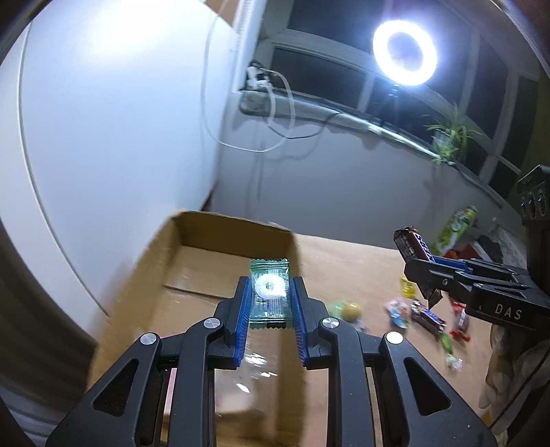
Between point [317, 260] and point [180, 225], the one that comes first in depth is point [180, 225].
From the viewpoint of this photo, point [284, 130] is 62 centimetres away.
The segment joining point [284, 130] and point [359, 280] has a length of 51 centimetres.
Weighing point [234, 271] against point [422, 157] for camera distance, the nearer is point [234, 271].
Point [359, 280] is at a depth of 31 centimetres.
The distance separating point [422, 157] and point [392, 273] is roughly 58 centimetres.
The camera's distance to point [392, 273] comes out to 33 centimetres.
